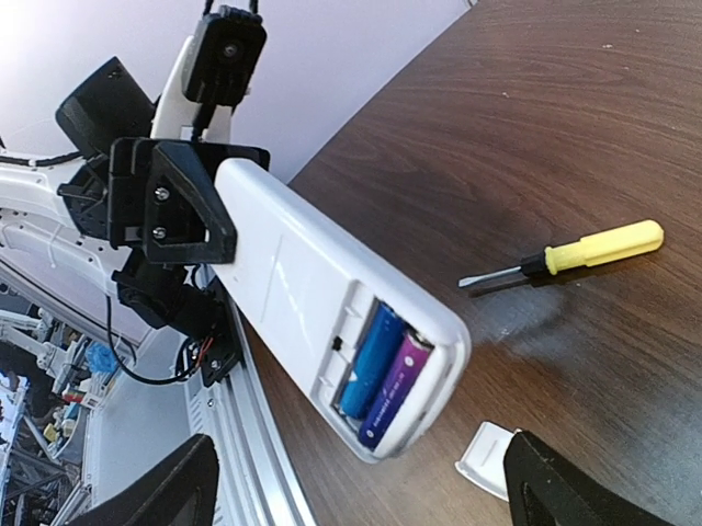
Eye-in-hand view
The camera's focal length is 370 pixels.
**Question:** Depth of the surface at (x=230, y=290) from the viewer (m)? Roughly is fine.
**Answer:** 0.15 m

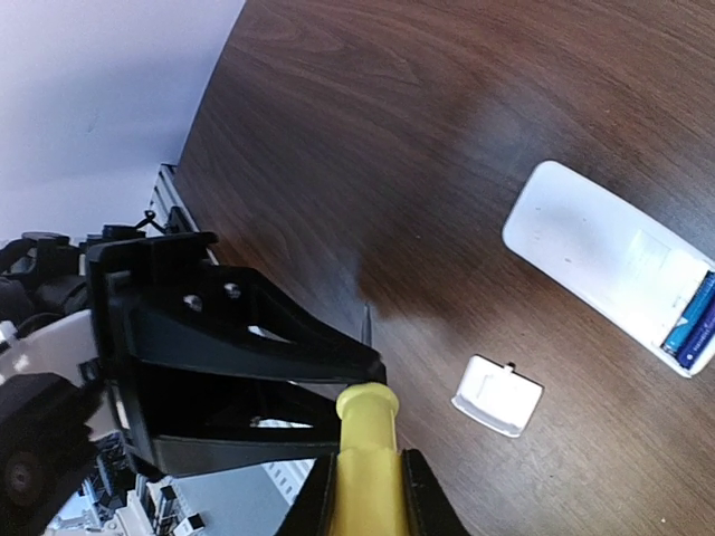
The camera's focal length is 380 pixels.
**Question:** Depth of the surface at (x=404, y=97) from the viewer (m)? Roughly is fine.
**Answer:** 0.26 m

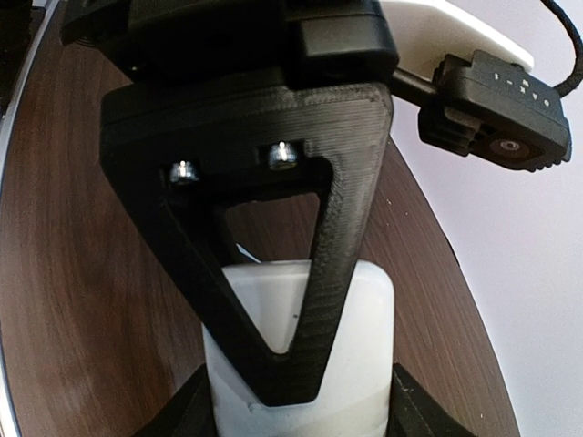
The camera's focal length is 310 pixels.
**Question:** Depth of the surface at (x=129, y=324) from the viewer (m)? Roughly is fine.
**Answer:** 0.19 m

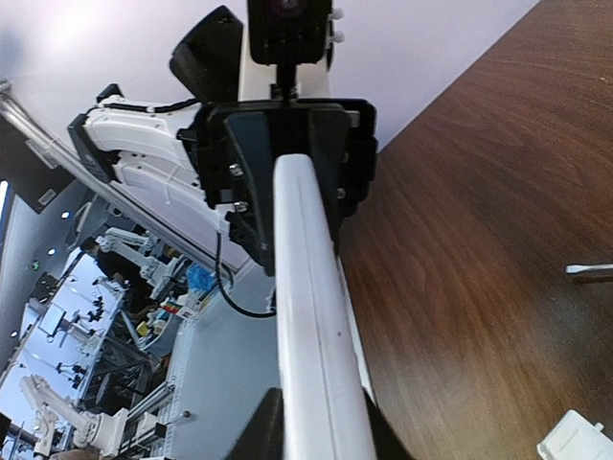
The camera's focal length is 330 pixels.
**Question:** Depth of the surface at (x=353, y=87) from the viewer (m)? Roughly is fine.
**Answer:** 0.54 m

